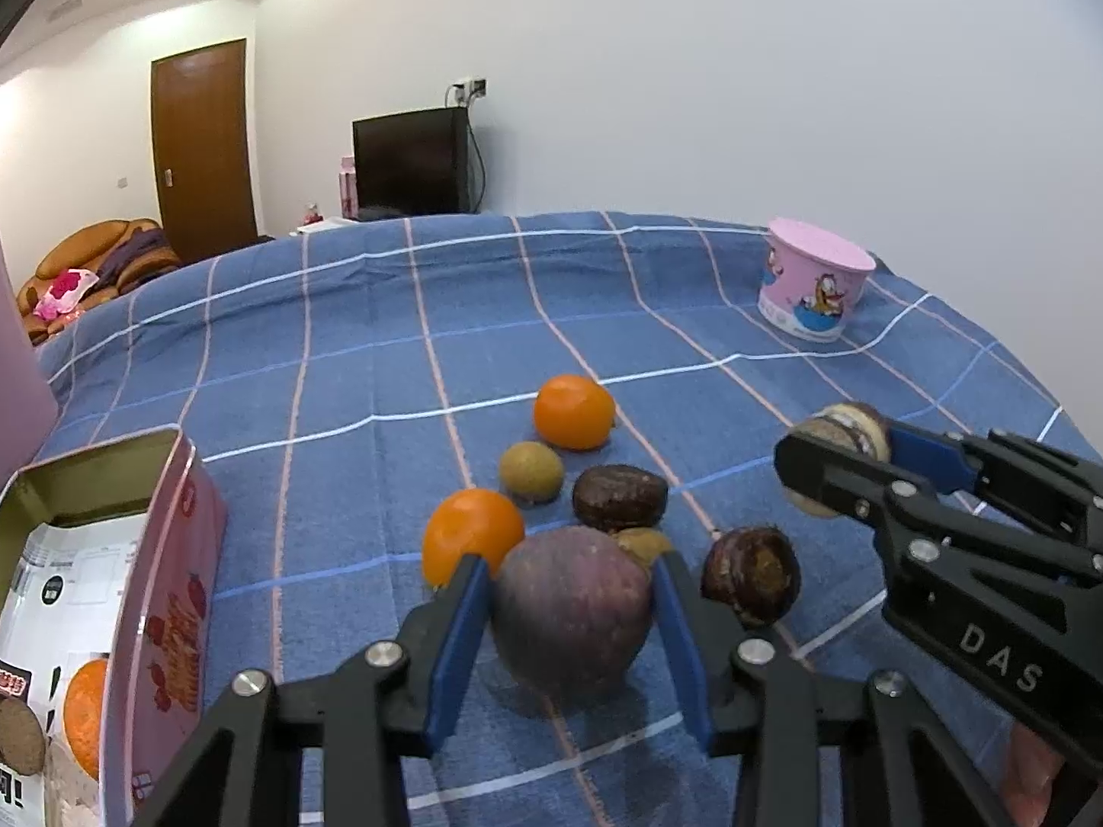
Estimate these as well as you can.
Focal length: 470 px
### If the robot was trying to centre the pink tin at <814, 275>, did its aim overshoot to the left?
yes

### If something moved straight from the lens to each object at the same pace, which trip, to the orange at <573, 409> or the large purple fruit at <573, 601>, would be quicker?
the large purple fruit

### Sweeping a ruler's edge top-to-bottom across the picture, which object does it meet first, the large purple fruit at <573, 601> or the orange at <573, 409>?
the orange

